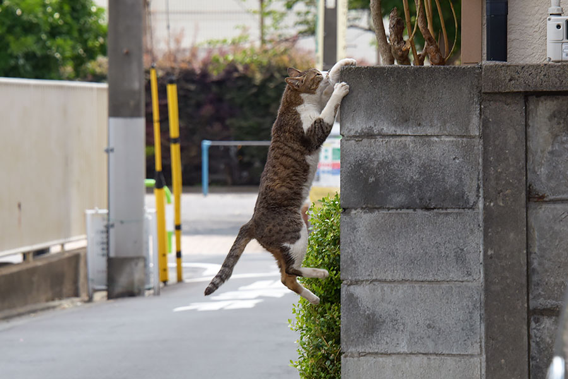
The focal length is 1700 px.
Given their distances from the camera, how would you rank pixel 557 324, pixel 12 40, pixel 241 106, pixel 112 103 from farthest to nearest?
1. pixel 241 106
2. pixel 12 40
3. pixel 112 103
4. pixel 557 324

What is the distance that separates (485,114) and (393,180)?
1.65 ft

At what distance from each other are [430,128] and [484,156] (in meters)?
0.27

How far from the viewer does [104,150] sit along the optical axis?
21.2 meters

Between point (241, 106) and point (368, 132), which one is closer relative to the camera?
point (368, 132)

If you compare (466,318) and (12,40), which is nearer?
(466,318)

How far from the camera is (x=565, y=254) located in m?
7.55

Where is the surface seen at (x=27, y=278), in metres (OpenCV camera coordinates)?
(-2.90, 1.00, 19.25)

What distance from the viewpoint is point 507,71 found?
24.6ft

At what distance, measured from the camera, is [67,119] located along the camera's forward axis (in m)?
21.1

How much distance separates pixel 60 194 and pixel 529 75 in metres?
14.0

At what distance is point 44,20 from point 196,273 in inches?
783

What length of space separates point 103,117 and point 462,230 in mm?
15897

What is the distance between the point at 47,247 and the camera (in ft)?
67.2

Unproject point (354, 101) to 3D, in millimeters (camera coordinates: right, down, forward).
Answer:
(317, -397, 7668)

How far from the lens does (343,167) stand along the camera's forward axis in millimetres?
7691

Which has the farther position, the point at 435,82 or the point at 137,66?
the point at 137,66

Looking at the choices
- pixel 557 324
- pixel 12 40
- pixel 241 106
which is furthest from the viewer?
pixel 241 106

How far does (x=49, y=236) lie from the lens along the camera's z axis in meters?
20.4

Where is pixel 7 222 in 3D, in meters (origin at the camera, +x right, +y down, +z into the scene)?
(-3.02, 0.36, 18.55)

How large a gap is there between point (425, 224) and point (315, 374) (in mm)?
1294

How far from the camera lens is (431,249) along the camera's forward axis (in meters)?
7.64

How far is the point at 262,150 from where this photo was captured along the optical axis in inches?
2095
